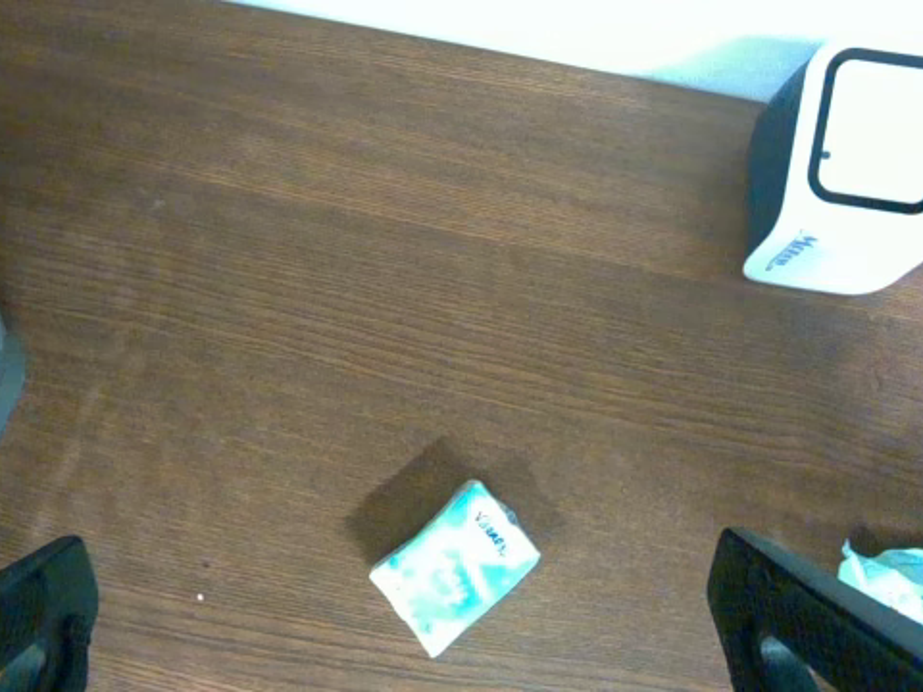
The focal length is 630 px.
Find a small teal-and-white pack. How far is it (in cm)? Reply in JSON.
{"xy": [458, 566], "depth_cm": 31.7}
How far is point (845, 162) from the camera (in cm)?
34.7
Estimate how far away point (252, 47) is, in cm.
44.3
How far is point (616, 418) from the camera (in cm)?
37.4
